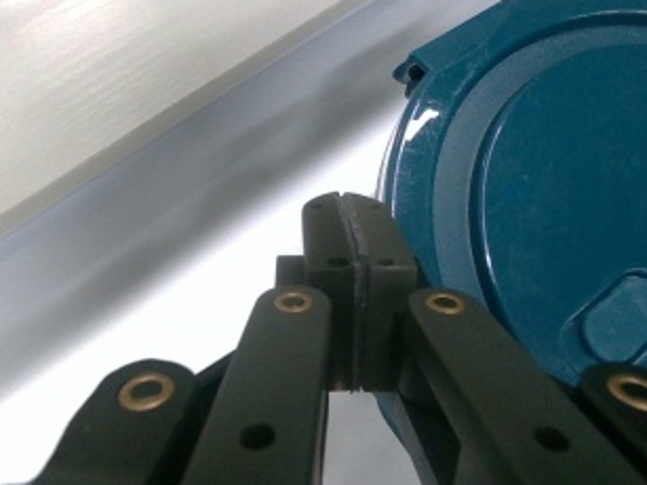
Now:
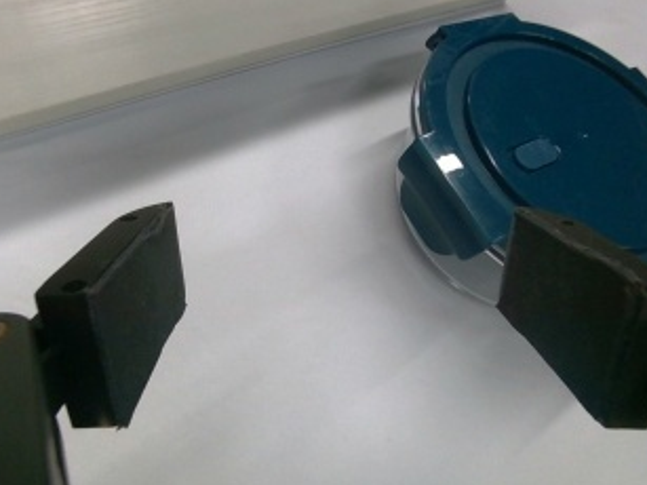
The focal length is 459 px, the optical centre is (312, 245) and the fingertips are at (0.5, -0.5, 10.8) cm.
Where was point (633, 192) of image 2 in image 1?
out of view
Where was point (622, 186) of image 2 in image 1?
out of view
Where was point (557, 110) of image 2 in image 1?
out of view
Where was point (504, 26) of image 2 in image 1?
[540, 13]
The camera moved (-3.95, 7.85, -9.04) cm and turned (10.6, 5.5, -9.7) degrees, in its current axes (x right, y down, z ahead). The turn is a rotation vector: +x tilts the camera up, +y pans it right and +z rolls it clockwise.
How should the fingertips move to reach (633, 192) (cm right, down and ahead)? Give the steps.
Same point in image 1: out of view, so can't triangulate
Estimated depth: about 18.9 cm
Right of the camera: about 13.4 cm
Down from the camera: about -2.2 cm
From the fingertips = (right, down, depth) - fingertips = (13.4, -2.2, 18.9) - (0.5, -0.5, 10.8) = (12.9, -1.7, 8.1) cm
Is that point where the fingertips would close? no
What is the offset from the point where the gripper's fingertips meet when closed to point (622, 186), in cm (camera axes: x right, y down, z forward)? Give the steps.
Same point in image 1: out of view, so can't triangulate
Estimated depth: about 18.9 cm
Right of the camera = (x - centre x) * depth / focal length = (622 - 312) * 18.9 / 459 = 12.8 cm
Down from the camera = (y - centre y) * depth / focal length = (186 - 245) * 18.9 / 459 = -2.4 cm
From the fingertips = (right, down, depth) - fingertips = (12.8, -2.4, 18.9) - (0.5, -0.5, 10.8) = (12.3, -1.9, 8.1) cm
Is that point where the fingertips would close? no
